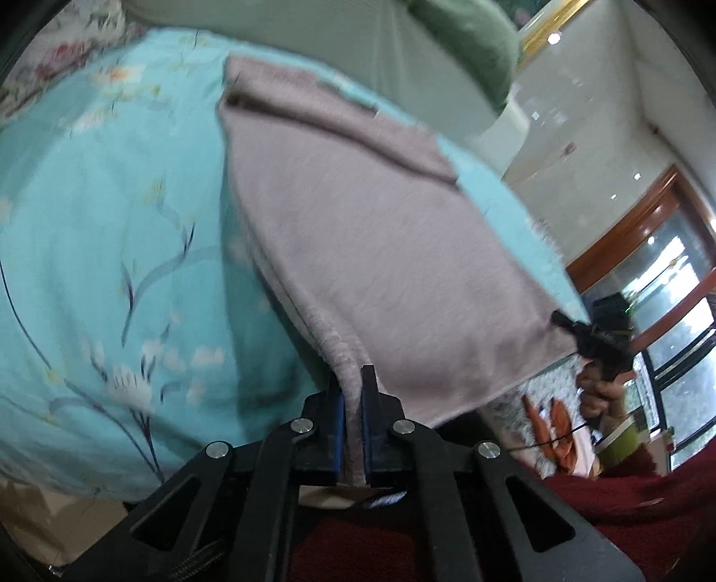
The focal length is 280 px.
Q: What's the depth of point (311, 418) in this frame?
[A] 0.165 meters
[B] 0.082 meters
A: B
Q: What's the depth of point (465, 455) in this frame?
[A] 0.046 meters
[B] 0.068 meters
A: B
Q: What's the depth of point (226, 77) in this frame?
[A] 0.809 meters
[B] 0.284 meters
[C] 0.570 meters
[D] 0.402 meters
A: B
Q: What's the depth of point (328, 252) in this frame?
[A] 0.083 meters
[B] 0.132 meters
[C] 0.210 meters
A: C
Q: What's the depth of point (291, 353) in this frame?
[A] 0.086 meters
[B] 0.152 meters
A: B
